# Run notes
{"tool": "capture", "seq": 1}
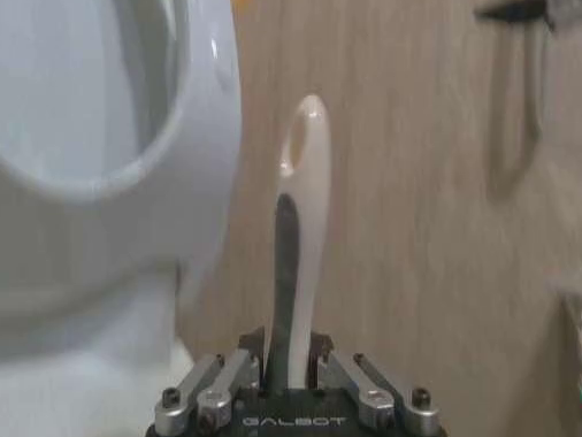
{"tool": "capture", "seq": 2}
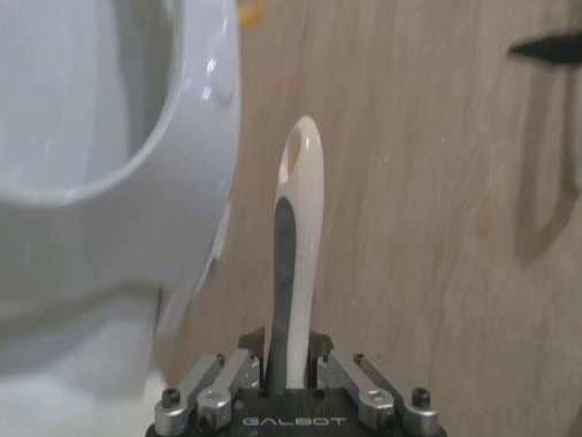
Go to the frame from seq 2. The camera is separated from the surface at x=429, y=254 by 0.569 meters.
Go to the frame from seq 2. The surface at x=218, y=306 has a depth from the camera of 0.728 meters.
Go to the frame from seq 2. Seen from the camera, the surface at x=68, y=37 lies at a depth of 0.325 meters.
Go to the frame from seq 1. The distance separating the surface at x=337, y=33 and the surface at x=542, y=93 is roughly 0.343 meters.
